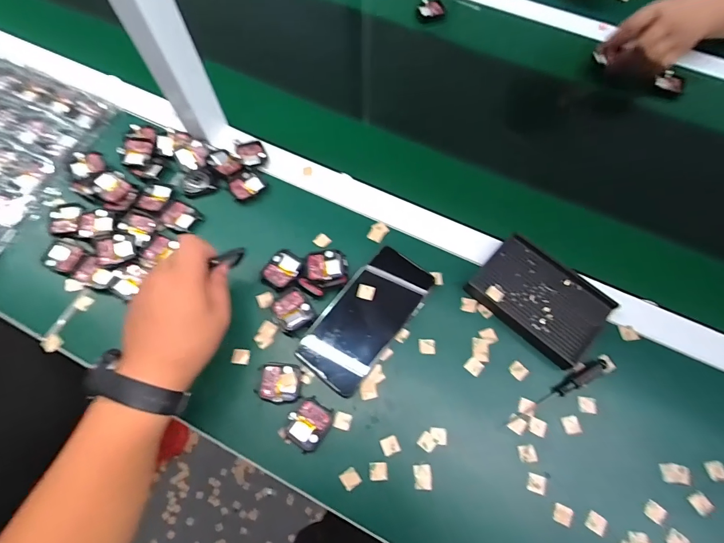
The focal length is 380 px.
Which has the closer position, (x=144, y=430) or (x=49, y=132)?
(x=144, y=430)

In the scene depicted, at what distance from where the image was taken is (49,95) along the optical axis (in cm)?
53.2

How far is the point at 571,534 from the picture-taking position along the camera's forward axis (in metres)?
0.353

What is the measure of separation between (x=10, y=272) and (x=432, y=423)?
51.7 cm

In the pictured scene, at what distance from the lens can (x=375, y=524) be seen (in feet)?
1.175

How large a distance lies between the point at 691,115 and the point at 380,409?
76.8 centimetres

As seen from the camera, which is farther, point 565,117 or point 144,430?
point 565,117

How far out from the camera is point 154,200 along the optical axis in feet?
1.565

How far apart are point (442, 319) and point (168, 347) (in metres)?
0.271

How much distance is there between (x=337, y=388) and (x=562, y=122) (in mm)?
634

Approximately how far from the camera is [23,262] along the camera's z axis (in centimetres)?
46.0

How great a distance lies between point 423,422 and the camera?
38.9 centimetres

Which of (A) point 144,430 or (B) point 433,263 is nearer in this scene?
(A) point 144,430

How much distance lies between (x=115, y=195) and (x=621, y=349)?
618 millimetres

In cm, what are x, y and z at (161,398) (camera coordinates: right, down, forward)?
(-16.6, 10.6, 31.7)

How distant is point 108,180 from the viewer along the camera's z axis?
474 millimetres

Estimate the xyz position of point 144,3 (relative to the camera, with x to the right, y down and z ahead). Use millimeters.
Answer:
(-200, -247, 353)

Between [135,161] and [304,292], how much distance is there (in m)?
0.286

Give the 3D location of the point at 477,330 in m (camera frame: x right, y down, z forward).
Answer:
(0.128, 0.065, 0.424)

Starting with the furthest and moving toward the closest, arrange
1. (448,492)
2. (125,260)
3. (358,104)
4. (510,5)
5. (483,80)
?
(358,104) → (483,80) → (510,5) → (125,260) → (448,492)

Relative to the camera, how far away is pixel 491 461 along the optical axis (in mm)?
374

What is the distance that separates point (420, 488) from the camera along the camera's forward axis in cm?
36.6

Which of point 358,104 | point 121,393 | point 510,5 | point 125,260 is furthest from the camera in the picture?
point 358,104
